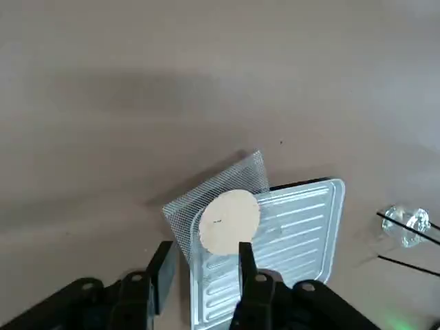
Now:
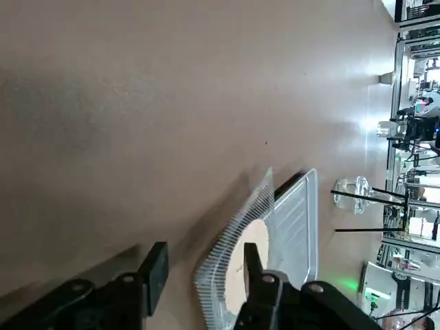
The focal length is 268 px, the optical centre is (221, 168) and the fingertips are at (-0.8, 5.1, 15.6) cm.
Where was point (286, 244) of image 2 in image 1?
[289, 235]
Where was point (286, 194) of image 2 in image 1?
[295, 190]
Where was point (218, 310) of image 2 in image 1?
[193, 241]
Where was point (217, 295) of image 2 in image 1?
[191, 229]
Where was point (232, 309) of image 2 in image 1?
[208, 247]
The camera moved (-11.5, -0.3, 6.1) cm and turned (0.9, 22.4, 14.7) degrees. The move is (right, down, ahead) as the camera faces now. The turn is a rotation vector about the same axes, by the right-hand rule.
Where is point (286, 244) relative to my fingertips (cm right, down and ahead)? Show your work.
Same point in image 1: (289, 235)
Lens distortion: small
With the camera's turn undone = (289, 235) rotated by (-0.9, -22.4, -14.7) degrees = (199, 232)
Shift in x = 199 - 286 = -87 px
Pixels from centre = 199 - 221 = -22 px
Depth = (focal length * move right - pixels from centre * move ahead) / shift = (268 * (-11.5) - (-22) * 6.1) / (-87) = (-3082 - (-134.2)) / (-87) = -2947.8 / (-87) = 33.9 cm
Right of the camera = (x - centre x) * depth / focal length = (286 - 221) * 33.9 / 268 = 8.2 cm
Down from the camera = (y - centre y) * depth / focal length = (244 - 168) * 33.9 / 268 = 9.6 cm
From the fingertips = (right, down, depth) - fingertips = (8.2, 9.6, 33.9) - (-0.8, 5.1, 15.6) = (9.0, 4.5, 18.3) cm
Is that point where the fingertips would close? no
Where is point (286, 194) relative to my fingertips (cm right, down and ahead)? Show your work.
Same point in image 1: (295, 190)
Lens distortion: small
With the camera's turn undone = (295, 190) rotated by (-0.9, -22.4, -14.7) degrees = (193, 188)
Shift in x = 193 - 286 = -93 px
Pixels from centre = 193 - 221 = -28 px
Depth = (focal length * move right - pixels from centre * move ahead) / shift = (268 * (-11.5) - (-28) * 6.1) / (-93) = (-3082 - (-170.8)) / (-93) = -2911.2 / (-93) = 31.3 cm
Right of the camera = (x - centre x) * depth / focal length = (286 - 221) * 31.3 / 268 = 7.6 cm
Down from the camera = (y - centre y) * depth / focal length = (194 - 168) * 31.3 / 268 = 3.0 cm
From the fingertips = (right, down, depth) - fingertips = (7.6, 3.0, 31.3) - (-0.8, 5.1, 15.6) = (8.4, -2.1, 15.7) cm
Is that point where the fingertips would close? no
